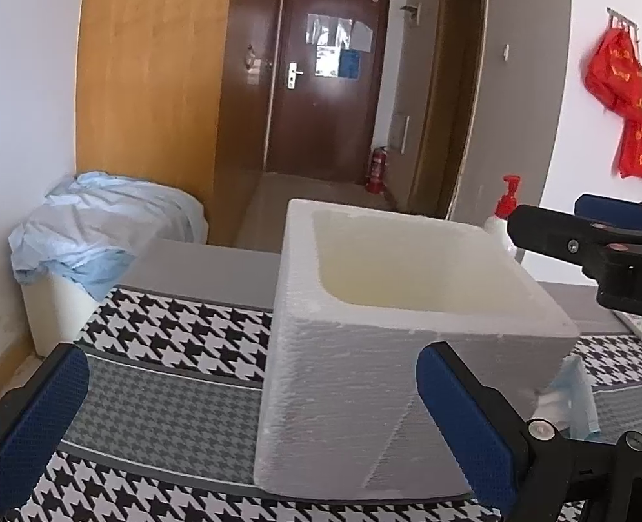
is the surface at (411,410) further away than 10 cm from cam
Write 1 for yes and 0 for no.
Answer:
1
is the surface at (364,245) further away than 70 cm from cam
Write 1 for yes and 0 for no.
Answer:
0
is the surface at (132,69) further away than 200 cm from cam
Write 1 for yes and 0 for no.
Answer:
0
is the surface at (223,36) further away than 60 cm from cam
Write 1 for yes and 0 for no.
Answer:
1
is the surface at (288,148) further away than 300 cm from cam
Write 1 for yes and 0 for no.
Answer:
1
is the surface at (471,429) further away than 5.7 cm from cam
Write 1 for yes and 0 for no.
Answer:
1
